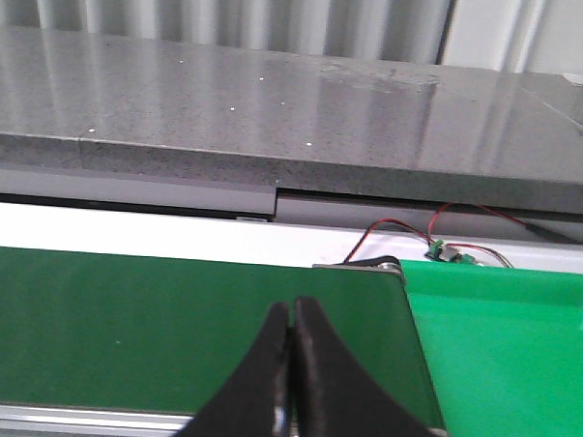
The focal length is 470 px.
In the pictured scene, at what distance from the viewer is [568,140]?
672 millimetres

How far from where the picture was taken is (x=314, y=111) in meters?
0.700

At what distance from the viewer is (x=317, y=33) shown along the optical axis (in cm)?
104.7

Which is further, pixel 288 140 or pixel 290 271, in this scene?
pixel 288 140

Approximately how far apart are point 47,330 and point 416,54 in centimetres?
97.4

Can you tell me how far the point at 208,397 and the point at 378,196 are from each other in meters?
0.371

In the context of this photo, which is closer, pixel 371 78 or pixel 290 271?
pixel 290 271

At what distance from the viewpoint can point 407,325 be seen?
0.353 meters

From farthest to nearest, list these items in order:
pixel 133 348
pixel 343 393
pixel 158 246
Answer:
pixel 158 246 > pixel 133 348 > pixel 343 393

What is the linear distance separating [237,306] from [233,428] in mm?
295

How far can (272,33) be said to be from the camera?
1051mm

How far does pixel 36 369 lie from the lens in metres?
0.294

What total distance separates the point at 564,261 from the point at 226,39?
0.823 metres

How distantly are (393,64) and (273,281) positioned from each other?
79.2cm

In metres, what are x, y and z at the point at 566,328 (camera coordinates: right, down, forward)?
(0.262, 0.105, 0.463)

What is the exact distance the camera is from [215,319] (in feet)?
1.127

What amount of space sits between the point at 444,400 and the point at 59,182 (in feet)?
1.593

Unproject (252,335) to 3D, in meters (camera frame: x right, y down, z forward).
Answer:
(-0.027, 0.081, 0.333)

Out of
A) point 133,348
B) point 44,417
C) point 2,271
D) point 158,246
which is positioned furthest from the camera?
point 158,246

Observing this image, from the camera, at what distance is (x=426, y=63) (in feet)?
3.547

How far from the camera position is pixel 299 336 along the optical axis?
9.3 centimetres

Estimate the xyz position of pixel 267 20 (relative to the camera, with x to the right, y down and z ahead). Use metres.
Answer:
(-0.053, -0.432, 1.035)

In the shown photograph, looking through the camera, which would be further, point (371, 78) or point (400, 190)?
point (371, 78)
